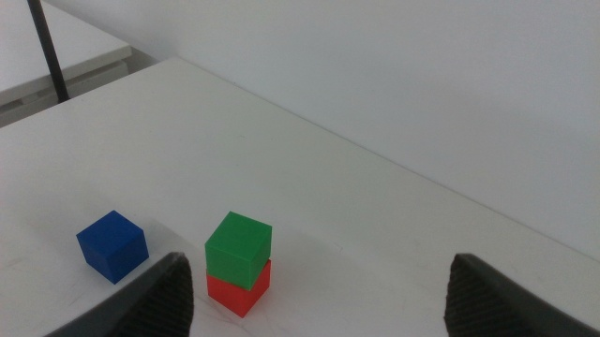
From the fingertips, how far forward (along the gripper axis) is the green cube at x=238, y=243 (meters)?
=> 0.268 m
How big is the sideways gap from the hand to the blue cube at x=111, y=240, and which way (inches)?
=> left 8.4 in
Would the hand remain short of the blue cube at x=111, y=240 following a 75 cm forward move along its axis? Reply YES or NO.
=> NO
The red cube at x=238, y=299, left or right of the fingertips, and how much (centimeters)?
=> left 7.3 cm
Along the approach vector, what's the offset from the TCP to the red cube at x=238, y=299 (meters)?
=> 0.275 m
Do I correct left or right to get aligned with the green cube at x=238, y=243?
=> left
